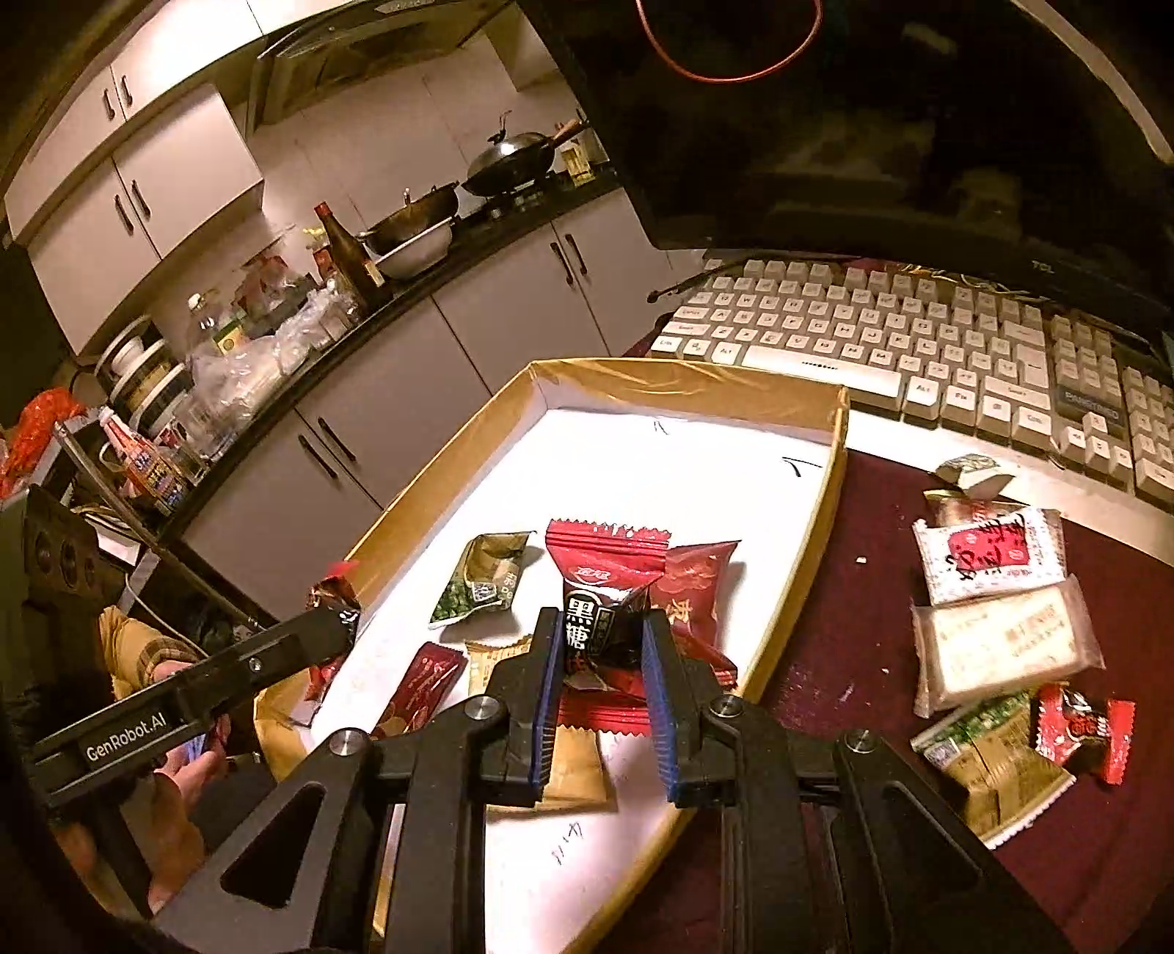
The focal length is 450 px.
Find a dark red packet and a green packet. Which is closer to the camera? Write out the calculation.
Dark red packet: at (698, 580), depth ≈ 17.4 cm
Green packet: at (481, 580), depth ≈ 22.7 cm
Comparison: 17.4 < 22.7
Closer to the camera: dark red packet
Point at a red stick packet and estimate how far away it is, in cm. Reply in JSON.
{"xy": [423, 690], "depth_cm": 20.8}
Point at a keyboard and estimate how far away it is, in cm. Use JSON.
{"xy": [881, 338], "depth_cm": 23.3}
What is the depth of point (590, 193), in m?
1.068
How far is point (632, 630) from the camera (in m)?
0.113
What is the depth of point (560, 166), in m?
1.368
